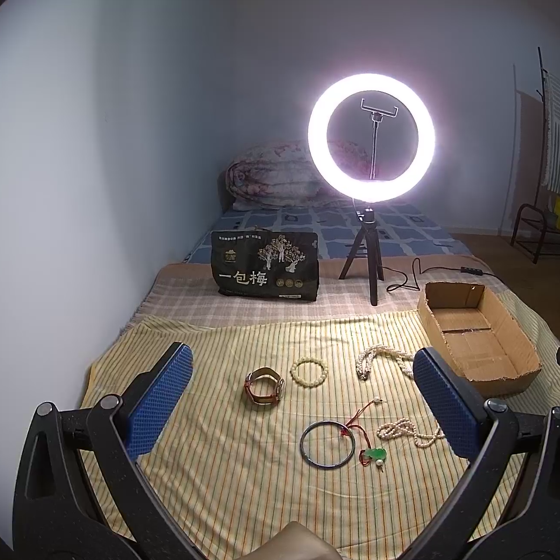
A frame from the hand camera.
Prompt: Is the width of the black printed bag above 20 centimetres? Write 1 for yes and 0 for no.
Response: 0

Prompt: The striped cloth at (225,467) or the red-strapped wristwatch, which one's closer? Tell me briefly.
Response: I'd say the striped cloth.

Prompt: What's the real length of the black printed bag, longest dimension? Tell me briefly.
Response: Probably 24.0 centimetres.

